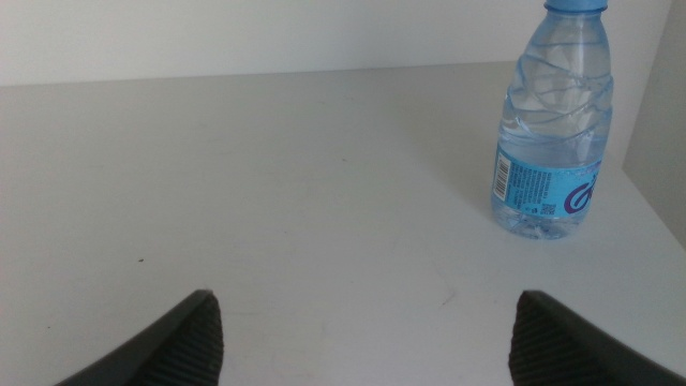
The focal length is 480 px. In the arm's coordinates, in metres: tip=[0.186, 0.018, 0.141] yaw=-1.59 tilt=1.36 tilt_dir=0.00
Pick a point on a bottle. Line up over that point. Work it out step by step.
Bottle: pixel (558, 98)
Going straight down, the gripper lands: below the image
Gap right in the image ~ 0.115 m
Gap up in the image ~ 0.183 m
Image right, in the arm's axes = (cos(yaw), sin(yaw)) = (cos(-1.59), sin(-1.59)) = (-0.019, -1.000)
Image up, in the arm's axes = (-sin(yaw), cos(yaw)) = (1.000, -0.019)
Move = gap right * image right + gap up * image up = 0.115 * (-0.019, -1.000) + 0.183 * (1.000, -0.019) = (0.181, -0.118) m
New position = tip + move = (0.186, 0.018) + (0.181, -0.118) = (0.367, -0.100) m
Length of the move = sqrt(0.181**2 + (-0.118)**2) = 0.216 m
Lined up already (within 0.02 m)? 0.216 >= 0.02, so no
